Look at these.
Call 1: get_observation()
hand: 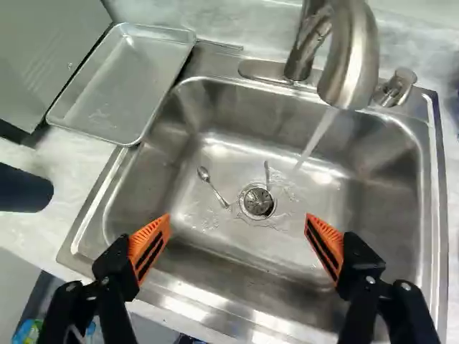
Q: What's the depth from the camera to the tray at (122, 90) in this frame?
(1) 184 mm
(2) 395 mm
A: 2
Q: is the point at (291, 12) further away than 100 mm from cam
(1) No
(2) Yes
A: 2
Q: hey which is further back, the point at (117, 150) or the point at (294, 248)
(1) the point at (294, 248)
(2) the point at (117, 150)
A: 1
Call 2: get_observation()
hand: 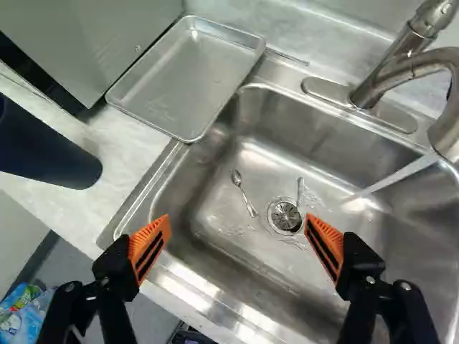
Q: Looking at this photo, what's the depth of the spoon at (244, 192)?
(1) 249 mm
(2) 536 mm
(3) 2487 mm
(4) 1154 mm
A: 2
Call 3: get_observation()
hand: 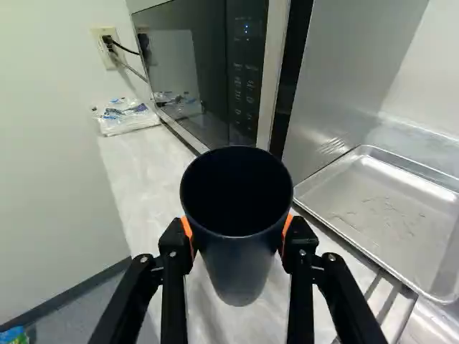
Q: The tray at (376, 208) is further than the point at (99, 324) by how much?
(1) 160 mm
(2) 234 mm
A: 2
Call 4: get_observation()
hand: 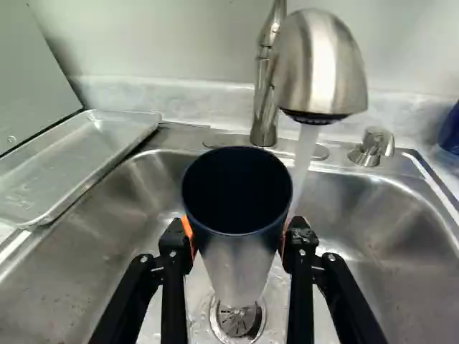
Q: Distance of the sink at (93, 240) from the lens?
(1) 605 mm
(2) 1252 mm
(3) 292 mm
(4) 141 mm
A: 3
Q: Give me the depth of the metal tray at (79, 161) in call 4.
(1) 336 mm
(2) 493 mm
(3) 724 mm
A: 1
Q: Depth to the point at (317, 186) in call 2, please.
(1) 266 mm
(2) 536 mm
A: 2
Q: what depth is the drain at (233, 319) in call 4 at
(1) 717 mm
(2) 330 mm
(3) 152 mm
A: 2
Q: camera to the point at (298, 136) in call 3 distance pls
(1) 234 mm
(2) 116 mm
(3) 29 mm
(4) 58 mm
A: 1
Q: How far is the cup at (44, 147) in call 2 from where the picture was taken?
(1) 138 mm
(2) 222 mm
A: 2
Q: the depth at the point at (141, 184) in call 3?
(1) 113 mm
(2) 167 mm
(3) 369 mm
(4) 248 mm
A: 3
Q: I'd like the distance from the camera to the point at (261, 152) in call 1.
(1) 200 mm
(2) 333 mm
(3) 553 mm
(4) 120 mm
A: 3
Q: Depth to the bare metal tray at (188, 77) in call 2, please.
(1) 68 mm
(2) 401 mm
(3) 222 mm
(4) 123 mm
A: 2
